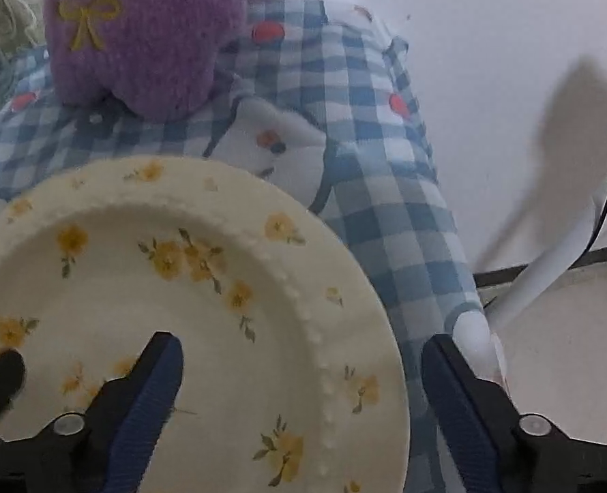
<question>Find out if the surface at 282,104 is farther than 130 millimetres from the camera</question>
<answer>yes</answer>
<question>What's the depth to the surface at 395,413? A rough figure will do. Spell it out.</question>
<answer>one hundred sixteen millimetres</answer>
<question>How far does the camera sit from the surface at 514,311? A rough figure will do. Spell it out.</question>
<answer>five hundred forty-one millimetres</answer>
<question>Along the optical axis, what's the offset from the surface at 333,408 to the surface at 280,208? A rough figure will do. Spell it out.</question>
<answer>thirty-four millimetres</answer>
